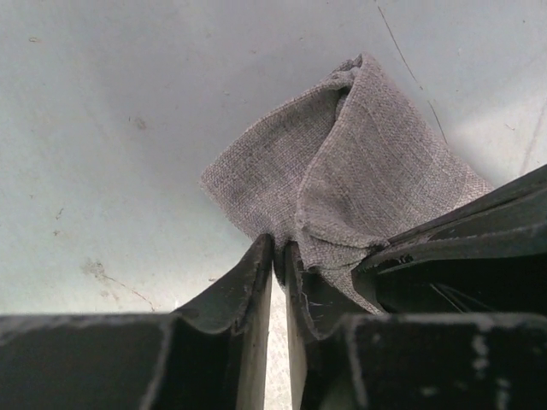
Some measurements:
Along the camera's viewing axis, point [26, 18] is 0.152 m out.
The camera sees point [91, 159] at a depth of 0.162 m.
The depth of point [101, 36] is 0.152 m.
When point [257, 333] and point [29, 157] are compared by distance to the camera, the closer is point [257, 333].
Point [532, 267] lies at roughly 0.059 m from the camera.
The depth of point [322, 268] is 0.110 m.
